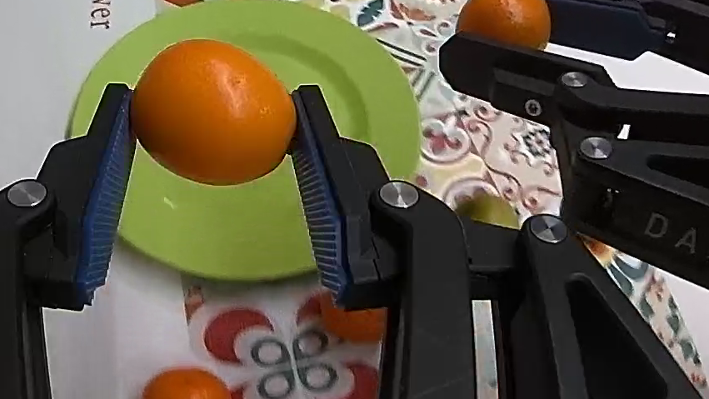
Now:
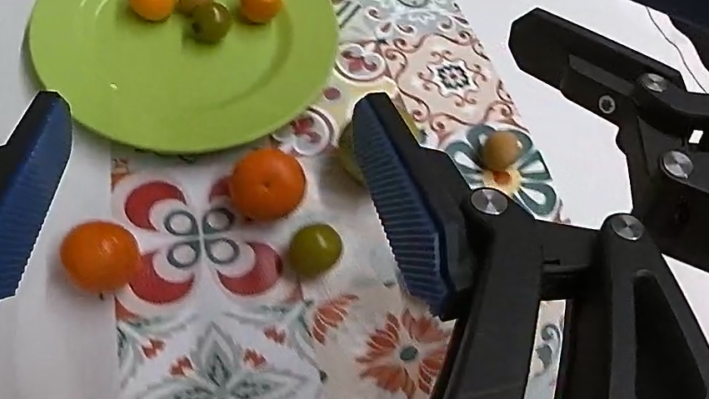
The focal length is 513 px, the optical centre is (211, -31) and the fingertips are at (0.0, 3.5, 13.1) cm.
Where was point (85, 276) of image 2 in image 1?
out of view
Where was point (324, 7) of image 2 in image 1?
[398, 80]
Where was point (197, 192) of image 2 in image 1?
[284, 317]
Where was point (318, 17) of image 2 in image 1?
[393, 91]
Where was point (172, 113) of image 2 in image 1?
[248, 230]
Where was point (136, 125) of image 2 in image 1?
[208, 251]
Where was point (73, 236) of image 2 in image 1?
[152, 387]
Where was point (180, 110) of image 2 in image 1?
[256, 225]
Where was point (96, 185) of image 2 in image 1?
[170, 319]
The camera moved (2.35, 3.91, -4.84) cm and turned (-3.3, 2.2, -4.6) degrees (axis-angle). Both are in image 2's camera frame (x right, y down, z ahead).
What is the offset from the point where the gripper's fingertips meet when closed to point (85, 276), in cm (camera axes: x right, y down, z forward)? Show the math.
Same point in image 1: out of view, so can't triangulate
Depth by eye ≈ 21.1 cm
Right of the camera ≈ -6.1 cm
Down from the camera ≈ 14.9 cm
Offset = (right, down, depth) - fingertips = (-6.1, 14.9, 21.1) - (0.0, 3.5, 13.1) = (-6.1, 11.4, 8.0) cm
Between the fingers? no
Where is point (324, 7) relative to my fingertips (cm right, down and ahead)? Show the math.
Same point in image 1: (398, 80)
Lens distortion: too large to triangulate
Depth by eye ≈ 37.8 cm
Right of the camera ≈ 8.5 cm
Down from the camera ≈ 2.9 cm
Offset = (right, down, depth) - fingertips = (8.5, 2.9, 37.8) - (0.0, 3.5, 13.1) = (8.5, -0.6, 24.7) cm
Between the fingers? no
